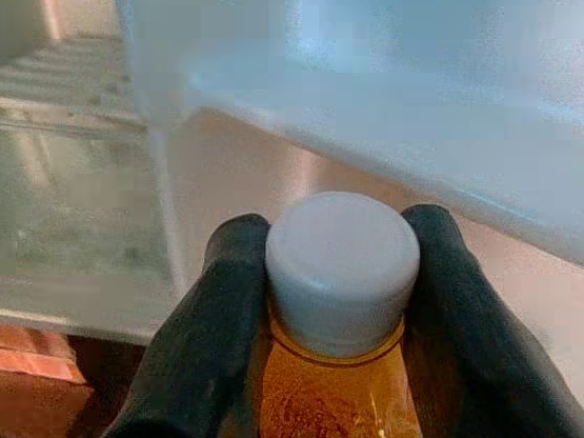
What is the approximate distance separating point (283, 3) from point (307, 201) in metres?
0.11

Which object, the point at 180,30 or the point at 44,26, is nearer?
the point at 180,30

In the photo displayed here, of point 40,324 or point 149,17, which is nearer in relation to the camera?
point 149,17

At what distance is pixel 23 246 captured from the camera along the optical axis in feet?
1.94

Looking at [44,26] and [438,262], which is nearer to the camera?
[438,262]

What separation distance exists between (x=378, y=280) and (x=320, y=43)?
12.9 centimetres

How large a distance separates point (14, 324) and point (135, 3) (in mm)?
538

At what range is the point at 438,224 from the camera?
0.268 feet

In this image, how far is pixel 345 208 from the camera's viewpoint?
84 millimetres

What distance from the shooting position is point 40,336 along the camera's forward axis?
57.9cm

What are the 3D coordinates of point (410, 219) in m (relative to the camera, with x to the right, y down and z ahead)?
(0.024, 0.000, 0.087)

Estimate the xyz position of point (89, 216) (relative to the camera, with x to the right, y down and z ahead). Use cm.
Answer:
(-25.4, -0.3, 54.3)

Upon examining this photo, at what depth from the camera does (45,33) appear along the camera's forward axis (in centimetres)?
62.2

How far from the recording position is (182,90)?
0.16 meters

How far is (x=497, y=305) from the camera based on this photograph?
2.51 inches

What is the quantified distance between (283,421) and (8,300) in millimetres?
582

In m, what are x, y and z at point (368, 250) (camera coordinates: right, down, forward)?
(0.013, 0.005, 0.074)

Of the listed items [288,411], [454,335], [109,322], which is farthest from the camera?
[109,322]

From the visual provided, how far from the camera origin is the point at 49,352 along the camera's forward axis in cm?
59.4

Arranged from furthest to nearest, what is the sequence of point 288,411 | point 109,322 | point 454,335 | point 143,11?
point 109,322
point 143,11
point 288,411
point 454,335

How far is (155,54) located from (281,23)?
0.166 ft

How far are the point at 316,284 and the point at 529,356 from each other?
1.27 inches

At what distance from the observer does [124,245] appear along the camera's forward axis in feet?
1.82
